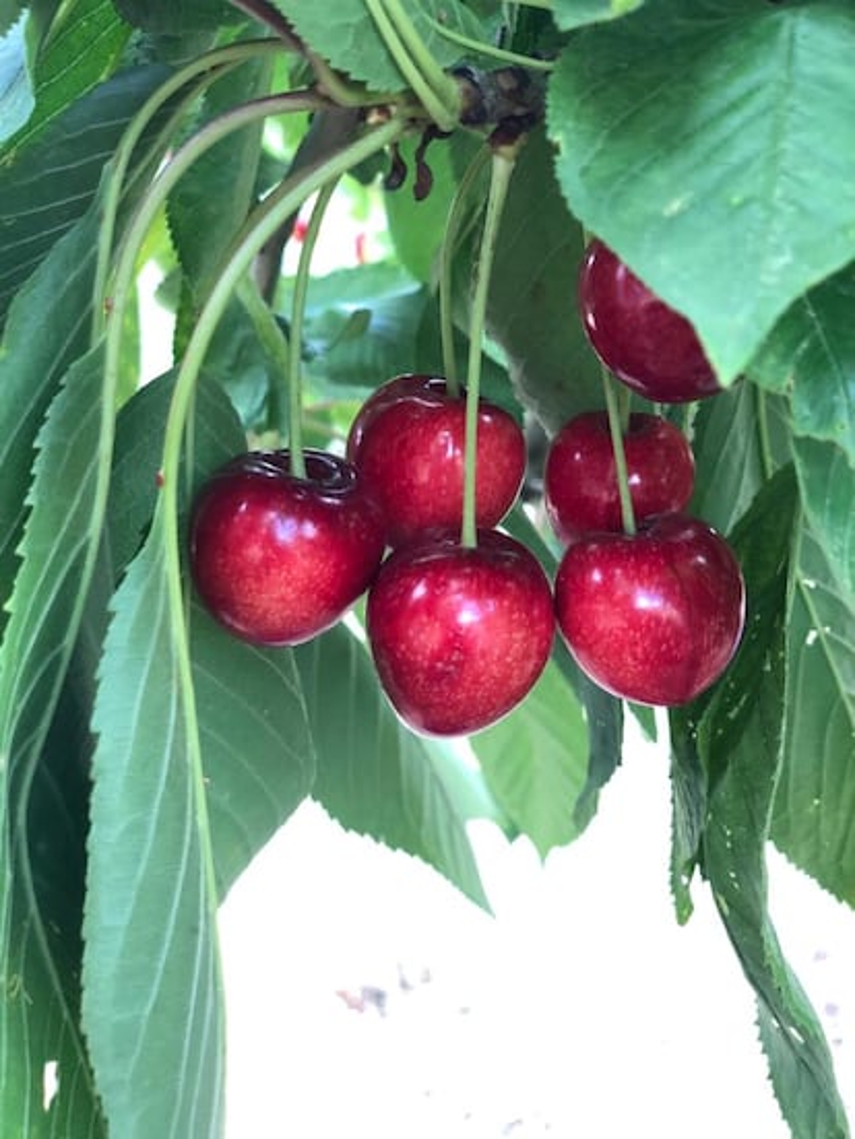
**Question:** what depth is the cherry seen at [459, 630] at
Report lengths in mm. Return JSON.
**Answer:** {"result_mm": 276}

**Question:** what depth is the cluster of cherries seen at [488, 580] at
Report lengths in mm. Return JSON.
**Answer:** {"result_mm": 278}

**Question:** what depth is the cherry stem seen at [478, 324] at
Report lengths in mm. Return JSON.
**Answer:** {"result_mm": 278}

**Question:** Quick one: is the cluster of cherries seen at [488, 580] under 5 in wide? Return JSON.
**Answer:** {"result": true}

